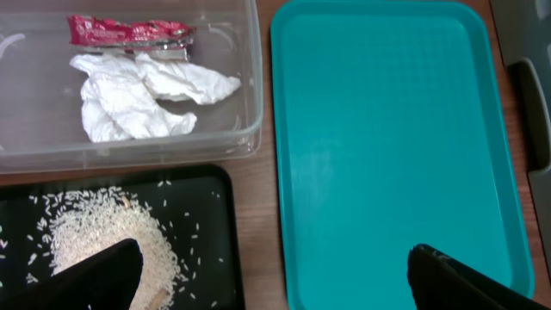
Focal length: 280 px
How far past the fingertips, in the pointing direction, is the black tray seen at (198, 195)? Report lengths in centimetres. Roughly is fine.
approximately 20 centimetres
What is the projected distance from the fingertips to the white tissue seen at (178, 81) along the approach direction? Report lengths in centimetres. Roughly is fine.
approximately 23 centimetres
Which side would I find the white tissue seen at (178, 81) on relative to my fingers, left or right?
left
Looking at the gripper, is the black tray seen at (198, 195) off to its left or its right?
left
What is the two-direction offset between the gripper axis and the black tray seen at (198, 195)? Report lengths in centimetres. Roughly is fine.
9 centimetres to the left, 11 centimetres down
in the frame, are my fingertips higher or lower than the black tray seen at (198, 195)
lower
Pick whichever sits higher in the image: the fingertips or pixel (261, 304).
the fingertips
